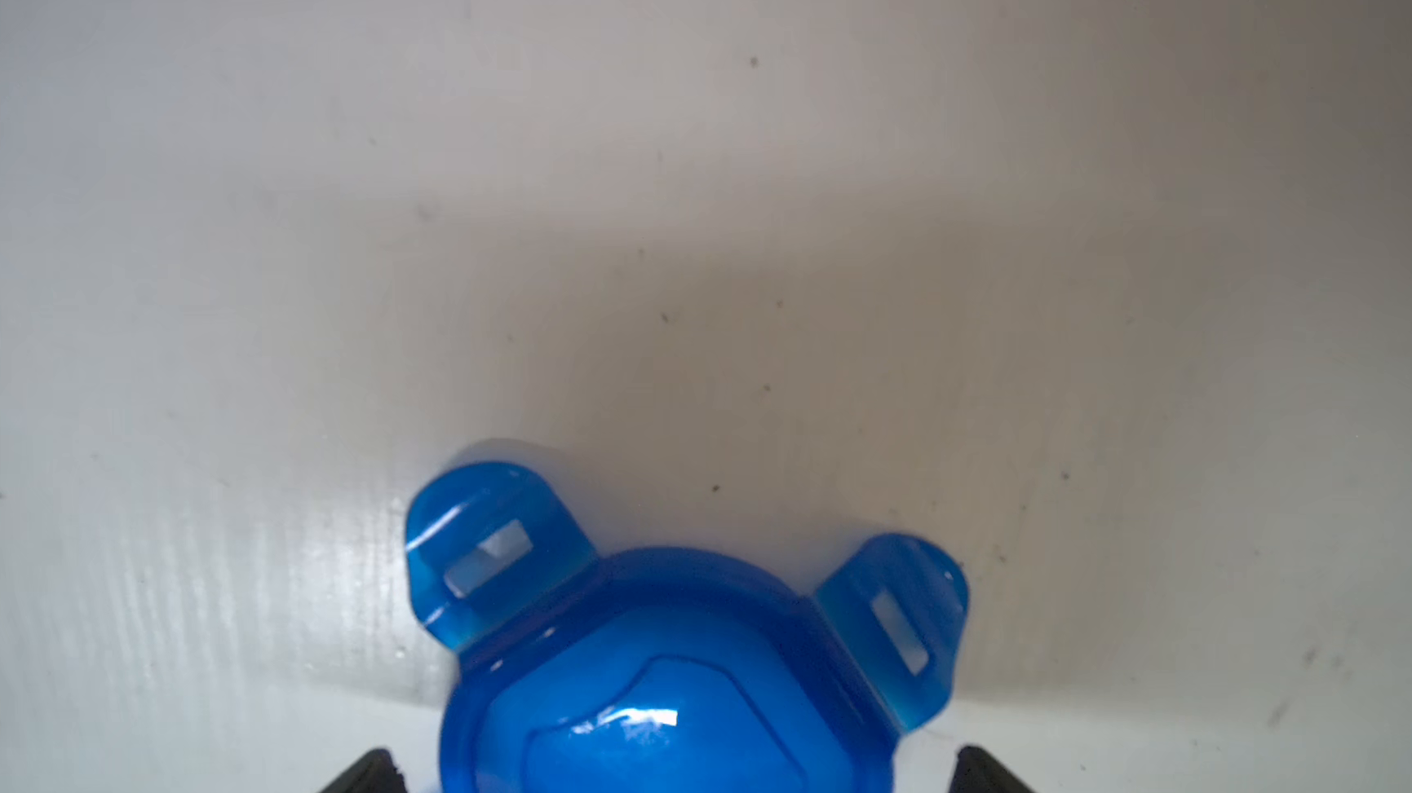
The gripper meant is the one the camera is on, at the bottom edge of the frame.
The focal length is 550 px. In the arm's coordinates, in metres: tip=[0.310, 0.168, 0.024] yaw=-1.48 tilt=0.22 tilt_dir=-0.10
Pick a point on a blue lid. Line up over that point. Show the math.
Blue lid: at (683, 713)
Going straight down, the gripper lands at: (669, 782)
Offset right in the picture: about 0.002 m
Offset up in the picture: about 0.013 m
Picture right, in the arm's axes = (cos(yaw), sin(yaw)) = (cos(-1.48), sin(-1.48)) = (0.091, -0.996)
Picture up, in the arm's axes = (-sin(yaw), cos(yaw)) = (0.996, 0.091)
Move = offset right * picture right + offset up * picture up = 0.002 * (0.091, -0.996) + 0.013 * (0.996, 0.091) = (0.013, -0.001) m
Goal = tip + move = (0.310, 0.168) + (0.013, -0.001) = (0.323, 0.167) m
Distance to move = sqrt(0.013^2 + (-0.001)^2) = 0.013 m
Already lined up (within 0.02 m)? 0.013 < 0.02, so yes
